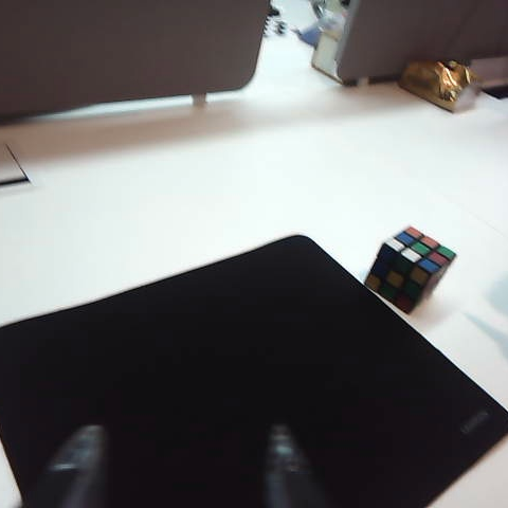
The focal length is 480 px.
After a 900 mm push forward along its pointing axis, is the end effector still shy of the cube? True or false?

False

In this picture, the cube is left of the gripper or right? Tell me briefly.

Confirmed: right.

